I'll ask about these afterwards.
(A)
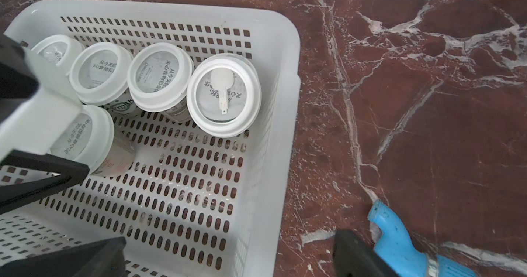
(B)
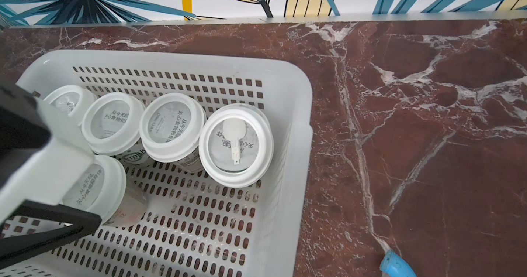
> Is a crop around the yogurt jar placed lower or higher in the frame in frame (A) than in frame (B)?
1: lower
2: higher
2: higher
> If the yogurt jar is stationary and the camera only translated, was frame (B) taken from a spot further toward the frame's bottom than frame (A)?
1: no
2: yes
1: no
